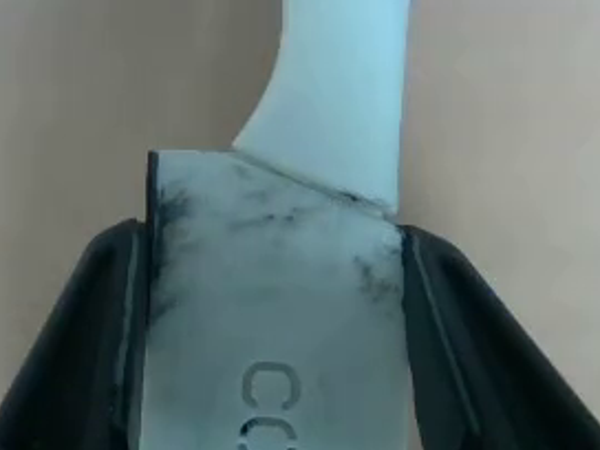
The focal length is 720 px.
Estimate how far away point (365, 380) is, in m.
0.125
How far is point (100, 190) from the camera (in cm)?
21.4
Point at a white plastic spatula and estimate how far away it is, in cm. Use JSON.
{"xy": [274, 404], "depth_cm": 12.3}
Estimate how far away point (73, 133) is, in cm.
22.1
